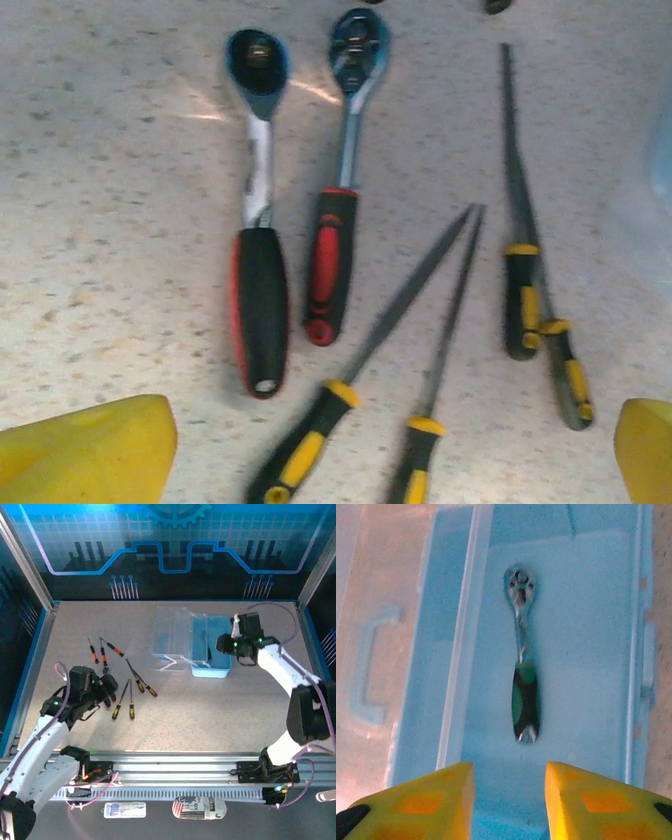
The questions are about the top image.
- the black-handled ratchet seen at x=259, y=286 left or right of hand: Left.
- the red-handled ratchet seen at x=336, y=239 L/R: Left.
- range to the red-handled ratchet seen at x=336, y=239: 20 centimetres.
